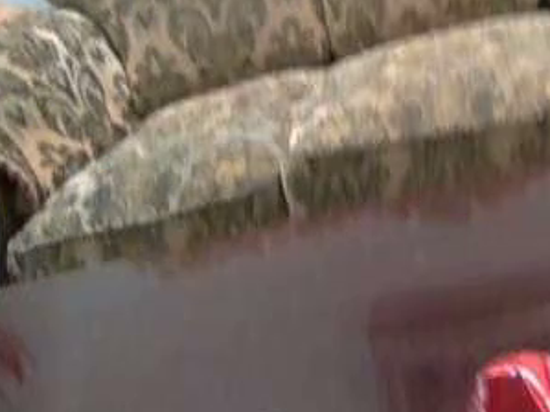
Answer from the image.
**Question:** Tell which is farther away: the spot at pixel (319, 401) or the spot at pixel (379, 67).
**Answer:** The spot at pixel (379, 67).

**Question:** Guess how far the spot at pixel (39, 372) is from the lens. No need to be exact.
**Answer:** 0.6 m.

**Question:** Say the depth of the spot at pixel (263, 63). No need to be exact.
**Answer:** 1.6 m.

**Question:** What distance is there between the spot at pixel (433, 30) and the spot at pixel (39, 372)? No need to be exact.
**Answer:** 1.1 m.

